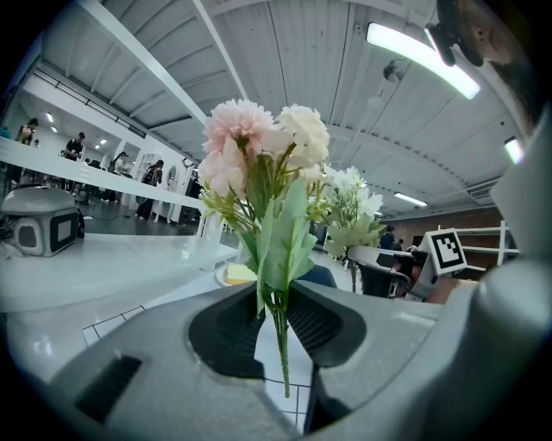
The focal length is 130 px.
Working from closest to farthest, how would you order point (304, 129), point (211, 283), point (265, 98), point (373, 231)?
point (304, 129) < point (373, 231) < point (211, 283) < point (265, 98)

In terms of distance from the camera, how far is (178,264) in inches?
25.14

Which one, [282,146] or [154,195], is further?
[154,195]

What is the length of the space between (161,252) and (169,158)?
13.173 ft

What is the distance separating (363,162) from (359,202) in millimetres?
3343

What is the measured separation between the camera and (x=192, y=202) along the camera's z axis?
63.7 cm

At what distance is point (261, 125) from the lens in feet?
0.267

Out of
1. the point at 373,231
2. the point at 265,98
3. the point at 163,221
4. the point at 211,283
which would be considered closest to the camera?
the point at 373,231

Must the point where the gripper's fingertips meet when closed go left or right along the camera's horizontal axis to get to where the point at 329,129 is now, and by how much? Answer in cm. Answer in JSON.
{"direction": "right", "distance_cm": 93.5}

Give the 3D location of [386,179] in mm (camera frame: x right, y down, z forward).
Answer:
(3107, -1068, 2904)

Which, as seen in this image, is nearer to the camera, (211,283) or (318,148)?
(318,148)

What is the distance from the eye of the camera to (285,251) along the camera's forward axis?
8.9 centimetres

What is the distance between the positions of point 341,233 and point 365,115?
224.4cm

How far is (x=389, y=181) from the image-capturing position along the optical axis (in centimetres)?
292.4

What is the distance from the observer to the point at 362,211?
0.233 metres

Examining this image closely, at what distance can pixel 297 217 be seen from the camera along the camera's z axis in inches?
3.45

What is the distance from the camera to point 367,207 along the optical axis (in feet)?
0.757

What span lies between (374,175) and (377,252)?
397.0cm

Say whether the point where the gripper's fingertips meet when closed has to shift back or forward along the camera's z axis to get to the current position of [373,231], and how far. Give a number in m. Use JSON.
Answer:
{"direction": "forward", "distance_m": 0.093}

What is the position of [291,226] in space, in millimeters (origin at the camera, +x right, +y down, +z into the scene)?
(11, 6, 87)

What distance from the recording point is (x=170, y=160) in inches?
123.20

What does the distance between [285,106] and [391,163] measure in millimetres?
2560

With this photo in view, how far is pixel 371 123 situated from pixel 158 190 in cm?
271.5

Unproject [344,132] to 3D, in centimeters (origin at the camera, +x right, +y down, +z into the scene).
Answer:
(119.3, -148.2, 185.5)

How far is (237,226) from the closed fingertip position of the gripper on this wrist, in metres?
0.060

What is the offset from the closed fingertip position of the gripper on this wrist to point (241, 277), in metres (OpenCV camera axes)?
(-0.125, 0.157, 0.314)

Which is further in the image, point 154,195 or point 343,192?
point 154,195
